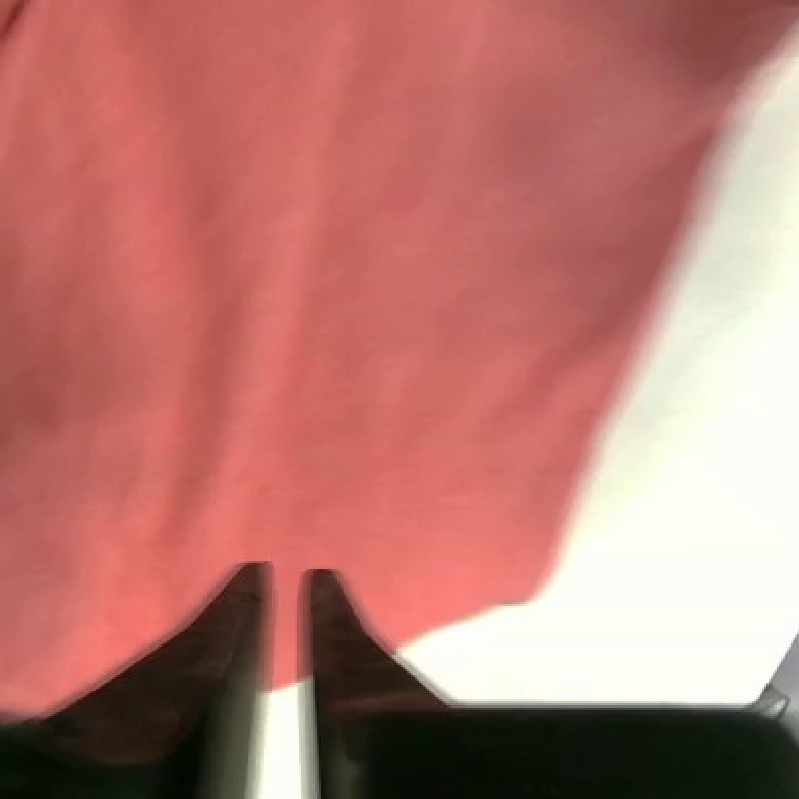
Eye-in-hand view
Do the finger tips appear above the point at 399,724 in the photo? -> Yes.
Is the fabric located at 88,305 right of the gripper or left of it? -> Left.
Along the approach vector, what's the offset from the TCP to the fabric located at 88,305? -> Approx. 5.0 centimetres.
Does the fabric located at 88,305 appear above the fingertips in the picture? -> Yes.
